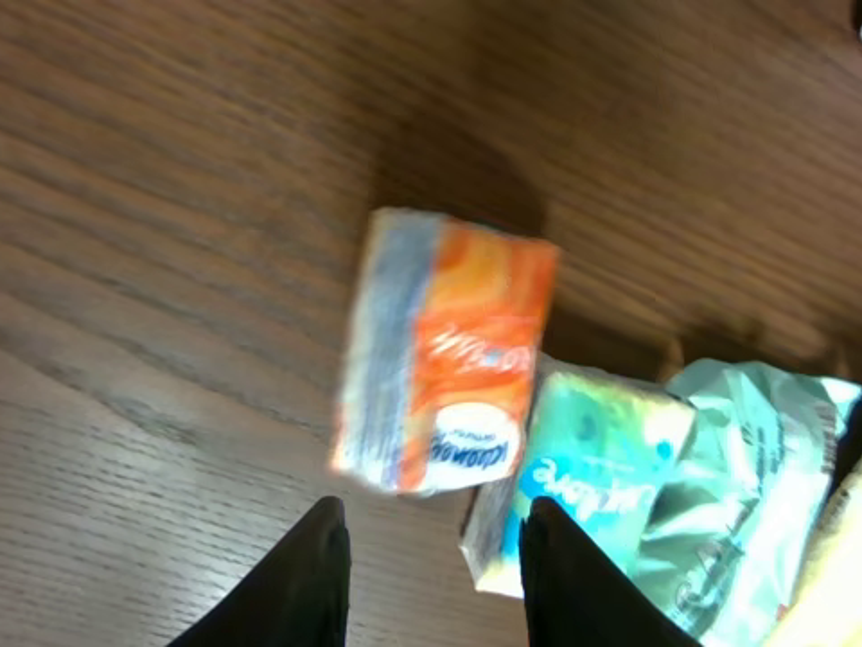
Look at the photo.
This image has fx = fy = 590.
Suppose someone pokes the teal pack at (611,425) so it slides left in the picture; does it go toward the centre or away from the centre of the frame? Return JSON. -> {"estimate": "toward the centre"}
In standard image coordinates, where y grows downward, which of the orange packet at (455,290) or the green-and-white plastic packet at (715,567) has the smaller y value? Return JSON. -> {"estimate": "the orange packet"}
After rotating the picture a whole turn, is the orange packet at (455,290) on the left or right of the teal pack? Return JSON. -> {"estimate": "left"}
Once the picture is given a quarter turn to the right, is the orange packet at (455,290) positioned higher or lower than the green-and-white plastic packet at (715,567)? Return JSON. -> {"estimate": "higher"}
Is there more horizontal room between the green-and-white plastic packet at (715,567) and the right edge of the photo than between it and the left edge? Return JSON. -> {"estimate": "no"}
